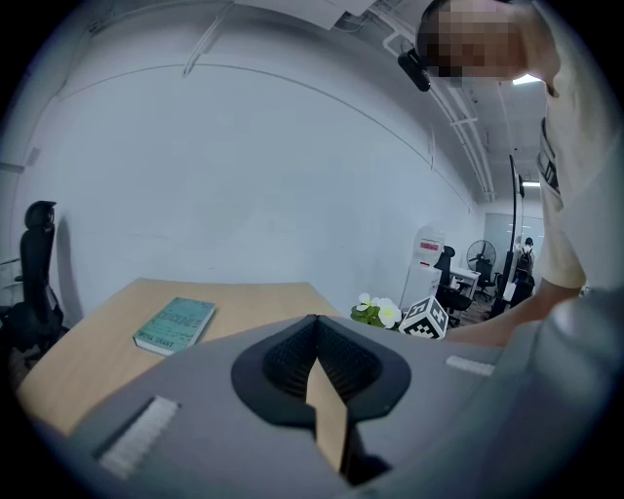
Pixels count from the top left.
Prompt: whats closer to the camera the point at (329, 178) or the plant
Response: the plant

